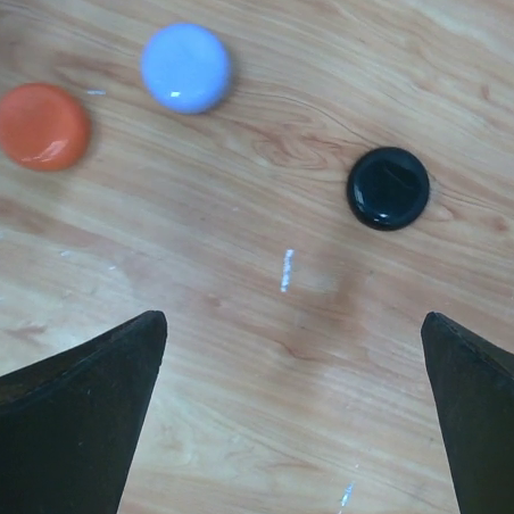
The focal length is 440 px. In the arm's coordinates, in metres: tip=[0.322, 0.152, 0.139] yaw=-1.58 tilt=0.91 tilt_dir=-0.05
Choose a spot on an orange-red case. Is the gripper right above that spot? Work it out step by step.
Orange-red case: at (42, 125)
Where the gripper would land: (290, 307)
Error right in the picture ~ -0.137 m
Error up in the picture ~ 0.101 m
Picture right, in the arm's axes = (cos(yaw), sin(yaw)) = (cos(-1.58), sin(-1.58)) = (-0.009, -1.000)
Picture up, in the arm's axes = (-sin(yaw), cos(yaw)) = (1.000, -0.009)
Move = error right * picture right + error up * picture up = -0.137 * (-0.009, -1.000) + 0.101 * (1.000, -0.009) = (0.102, 0.136) m
Goal = tip + move = (0.322, 0.152) + (0.102, 0.136) = (0.424, 0.288) m
Distance to move = sqrt(0.102**2 + 0.136**2) = 0.170 m
Lined up (within 0.02 m)? 0.170 >= 0.02, so no
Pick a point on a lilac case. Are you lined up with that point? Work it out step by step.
Lilac case: at (185, 67)
Where the gripper would land: (290, 307)
Error right in the picture ~ -0.059 m
Error up in the picture ~ 0.134 m
Picture right, in the arm's axes = (cos(yaw), sin(yaw)) = (cos(-1.58), sin(-1.58)) = (-0.009, -1.000)
Picture up, in the arm's axes = (-sin(yaw), cos(yaw)) = (1.000, -0.009)
Move = error right * picture right + error up * picture up = -0.059 * (-0.009, -1.000) + 0.134 * (1.000, -0.009) = (0.135, 0.058) m
Goal = tip + move = (0.322, 0.152) + (0.135, 0.058) = (0.457, 0.210) m
Distance to move = sqrt(0.135**2 + 0.058**2) = 0.147 m
Lined up (within 0.02 m)? 0.147 >= 0.02, so no
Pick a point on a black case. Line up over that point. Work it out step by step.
Black case: at (388, 188)
Where the gripper would land: (290, 307)
Error right in the picture ~ 0.055 m
Error up in the picture ~ 0.069 m
Picture right, in the arm's axes = (cos(yaw), sin(yaw)) = (cos(-1.58), sin(-1.58)) = (-0.009, -1.000)
Picture up, in the arm's axes = (-sin(yaw), cos(yaw)) = (1.000, -0.009)
Move = error right * picture right + error up * picture up = 0.055 * (-0.009, -1.000) + 0.069 * (1.000, -0.009) = (0.069, -0.056) m
Goal = tip + move = (0.322, 0.152) + (0.069, -0.056) = (0.391, 0.096) m
Distance to move = sqrt(0.069**2 + (-0.056)**2) = 0.089 m
Lined up already (within 0.02 m)? 0.089 >= 0.02, so no
